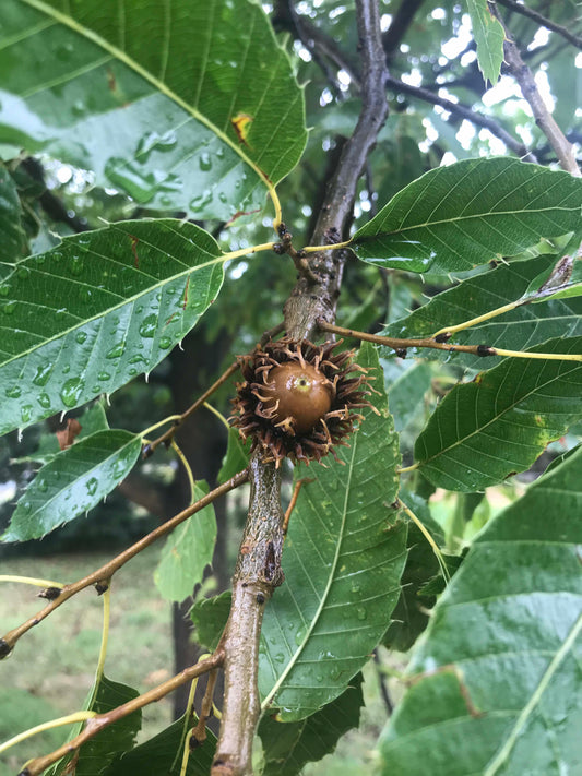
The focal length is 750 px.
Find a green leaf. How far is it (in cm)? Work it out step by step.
Location: (337, 571)
Edge pixels: (295, 718), (373, 351)
Apparent span = sqrt((373 - 295)^2 + (718 - 351)^2) = 375 px
True span ≈ 10.7 cm
Depth = focal length * true span / apparent span = 750 * 10.7 / 375 = 21.4 cm
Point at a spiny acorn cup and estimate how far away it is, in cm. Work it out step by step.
Location: (298, 398)
Edge pixels: (230, 418), (367, 381)
Apparent span = sqrt((367 - 230)^2 + (418 - 381)^2) = 142 px
True span ≈ 3.7 cm
Depth = focal length * true span / apparent span = 750 * 3.7 / 142 = 19.5 cm
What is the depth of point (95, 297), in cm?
19.9
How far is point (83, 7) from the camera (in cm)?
15.2
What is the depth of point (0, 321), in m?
0.19
